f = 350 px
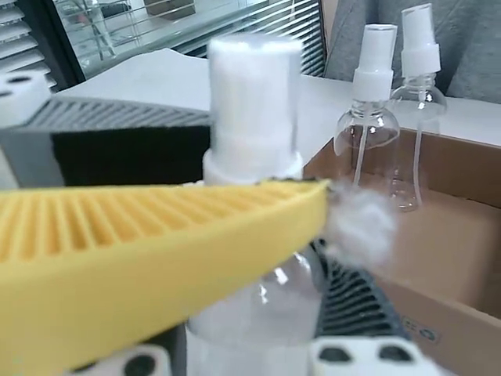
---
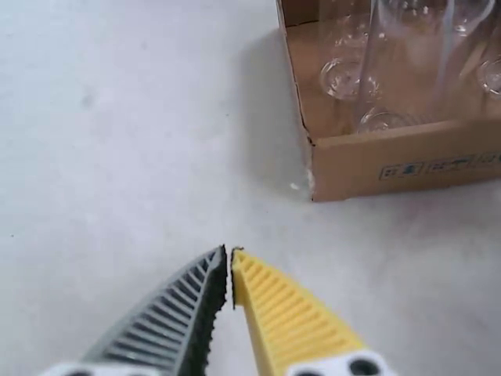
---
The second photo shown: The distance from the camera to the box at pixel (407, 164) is 17 cm.
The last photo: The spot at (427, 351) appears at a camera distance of 15 cm.
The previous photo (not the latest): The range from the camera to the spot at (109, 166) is 10 cm.
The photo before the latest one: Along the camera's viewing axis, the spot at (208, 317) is 10 cm out.
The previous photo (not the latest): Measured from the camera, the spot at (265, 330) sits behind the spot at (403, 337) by 2 cm.
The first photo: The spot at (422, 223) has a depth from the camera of 29 cm.
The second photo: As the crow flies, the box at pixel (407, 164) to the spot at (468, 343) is 8 cm.
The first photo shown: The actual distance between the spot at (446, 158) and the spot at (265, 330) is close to 24 cm.
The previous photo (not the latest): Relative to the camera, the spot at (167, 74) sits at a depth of 67 cm.
